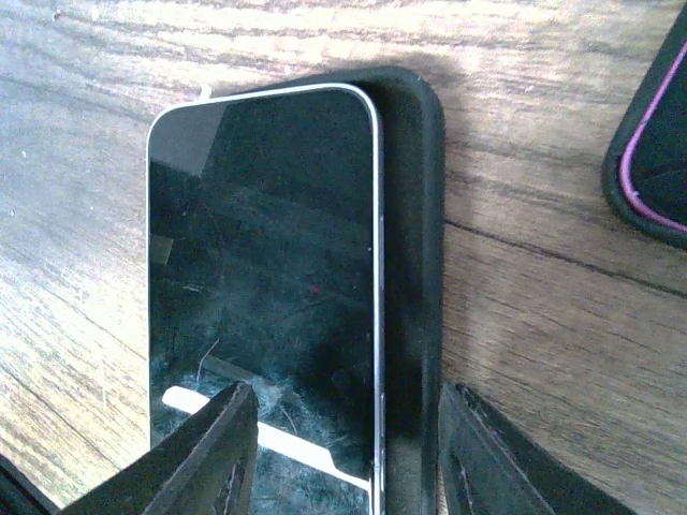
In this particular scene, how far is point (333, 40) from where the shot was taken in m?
0.120

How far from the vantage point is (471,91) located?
104mm

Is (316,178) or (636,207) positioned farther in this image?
(316,178)

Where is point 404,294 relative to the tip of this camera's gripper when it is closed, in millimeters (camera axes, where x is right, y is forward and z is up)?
(13, 5, 26)

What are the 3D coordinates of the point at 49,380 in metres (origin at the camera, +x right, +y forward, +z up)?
(-0.134, 0.191, -0.057)

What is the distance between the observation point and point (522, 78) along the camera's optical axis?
0.099m

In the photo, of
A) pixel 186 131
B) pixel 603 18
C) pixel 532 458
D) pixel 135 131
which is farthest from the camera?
pixel 135 131

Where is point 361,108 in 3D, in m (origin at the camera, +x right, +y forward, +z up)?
(0.005, 0.101, 0.036)

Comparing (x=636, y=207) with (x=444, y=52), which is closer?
(x=636, y=207)

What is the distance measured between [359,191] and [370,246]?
14 millimetres

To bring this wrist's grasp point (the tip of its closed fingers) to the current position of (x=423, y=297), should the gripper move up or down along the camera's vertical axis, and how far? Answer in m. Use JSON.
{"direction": "up", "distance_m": 0.025}

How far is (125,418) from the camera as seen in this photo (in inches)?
6.65

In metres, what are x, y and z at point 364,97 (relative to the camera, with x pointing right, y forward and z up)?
(0.006, 0.101, 0.039)

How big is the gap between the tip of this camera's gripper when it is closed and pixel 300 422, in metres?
0.023

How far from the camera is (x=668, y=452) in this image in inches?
3.54

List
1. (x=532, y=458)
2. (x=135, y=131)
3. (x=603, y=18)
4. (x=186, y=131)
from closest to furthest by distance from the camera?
(x=532, y=458) < (x=603, y=18) < (x=186, y=131) < (x=135, y=131)

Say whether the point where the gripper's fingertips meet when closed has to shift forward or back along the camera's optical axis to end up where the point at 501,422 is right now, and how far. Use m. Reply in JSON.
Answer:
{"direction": "back", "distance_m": 0.023}

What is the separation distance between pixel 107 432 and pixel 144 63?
14.9 cm

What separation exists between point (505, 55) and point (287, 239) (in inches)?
2.77

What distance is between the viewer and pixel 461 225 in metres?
0.107

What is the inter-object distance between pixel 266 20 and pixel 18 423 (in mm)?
220

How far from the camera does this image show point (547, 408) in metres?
0.100

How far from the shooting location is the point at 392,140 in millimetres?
100

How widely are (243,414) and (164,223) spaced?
68 mm

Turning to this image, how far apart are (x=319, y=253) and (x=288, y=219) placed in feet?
0.042

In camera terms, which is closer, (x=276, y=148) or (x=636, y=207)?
(x=636, y=207)

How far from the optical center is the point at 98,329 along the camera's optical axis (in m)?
0.173
